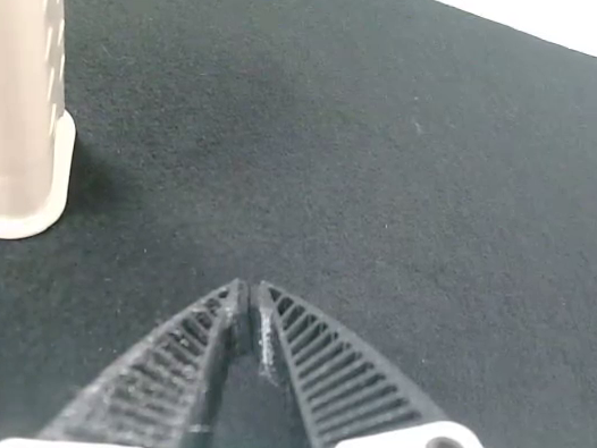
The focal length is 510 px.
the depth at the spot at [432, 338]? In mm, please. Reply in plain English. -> Measured from the camera, the spot at [432, 338] is 216 mm away.
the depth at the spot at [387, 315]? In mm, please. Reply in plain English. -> Measured from the camera, the spot at [387, 315] is 215 mm away.
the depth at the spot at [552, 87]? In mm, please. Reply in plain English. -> Measured from the camera, the spot at [552, 87] is 353 mm away.
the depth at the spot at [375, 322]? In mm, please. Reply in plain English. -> Measured from the camera, the spot at [375, 322] is 212 mm away.
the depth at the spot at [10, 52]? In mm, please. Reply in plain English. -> Measured from the camera, the spot at [10, 52] is 127 mm away.
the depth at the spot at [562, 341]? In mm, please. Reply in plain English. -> Measured from the camera, the spot at [562, 341] is 237 mm away.
